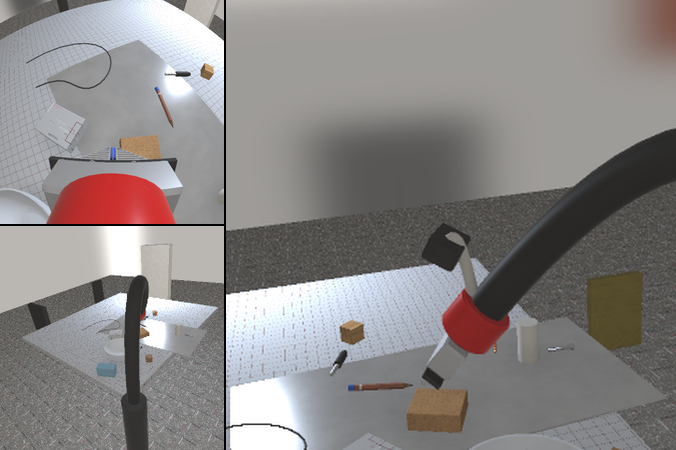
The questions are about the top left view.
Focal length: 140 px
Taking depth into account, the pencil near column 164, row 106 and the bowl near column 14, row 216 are 36.0 cm apart.
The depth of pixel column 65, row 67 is 33.1 cm.
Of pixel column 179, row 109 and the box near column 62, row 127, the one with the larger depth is pixel column 179, row 109.
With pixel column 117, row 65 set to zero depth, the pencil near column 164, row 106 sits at -6.0 cm.
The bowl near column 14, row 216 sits 16.7 cm from the camera.
